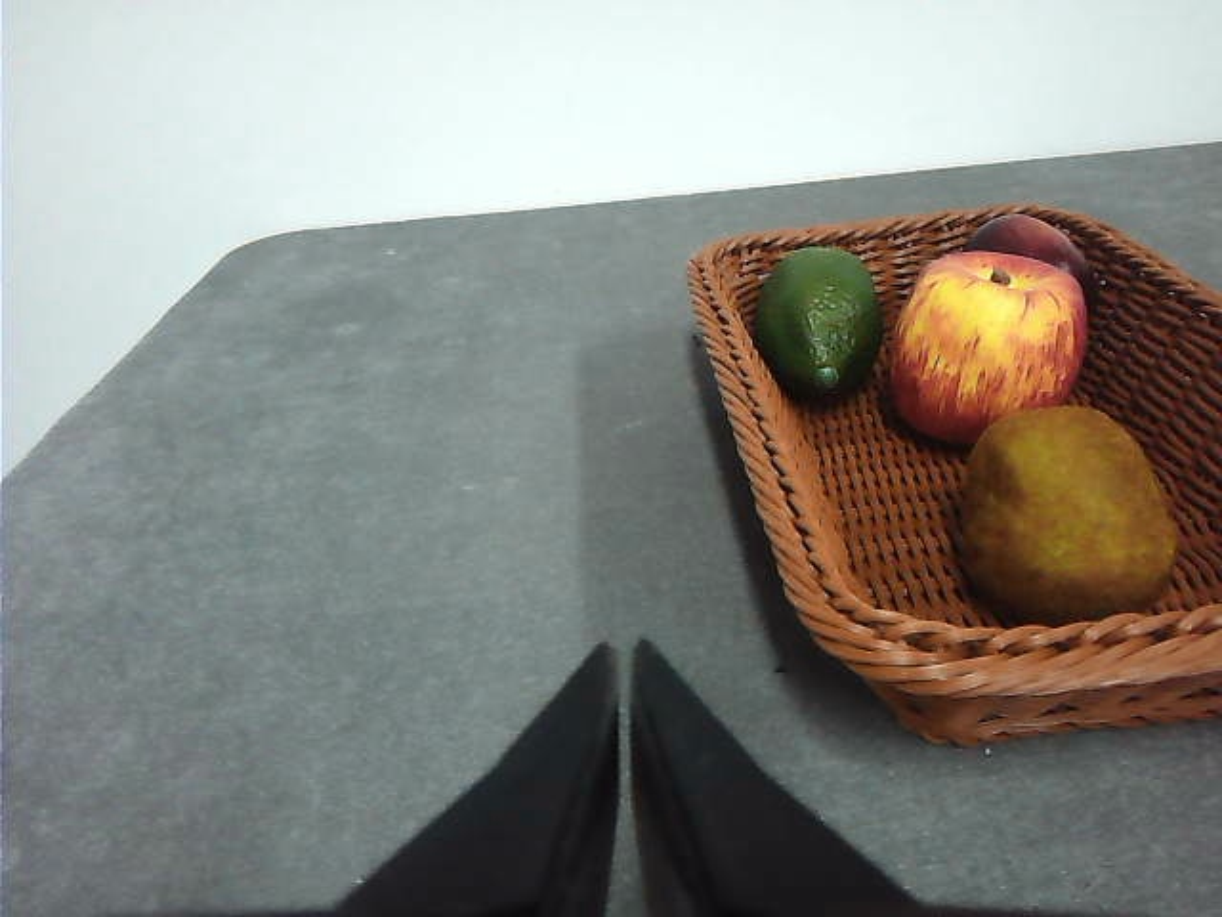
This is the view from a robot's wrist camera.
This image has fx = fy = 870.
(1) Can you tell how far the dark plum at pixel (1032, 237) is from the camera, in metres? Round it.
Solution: ~0.37 m
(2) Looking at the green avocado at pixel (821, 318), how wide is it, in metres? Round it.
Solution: ~0.05 m
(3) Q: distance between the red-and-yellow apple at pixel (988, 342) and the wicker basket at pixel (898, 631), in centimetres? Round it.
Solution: ~15 cm
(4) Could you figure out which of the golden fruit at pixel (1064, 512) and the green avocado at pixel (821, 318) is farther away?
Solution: the green avocado
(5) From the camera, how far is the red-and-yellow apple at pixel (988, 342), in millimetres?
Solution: ~309 mm
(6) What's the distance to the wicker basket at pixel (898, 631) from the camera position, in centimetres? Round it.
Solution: ~20 cm
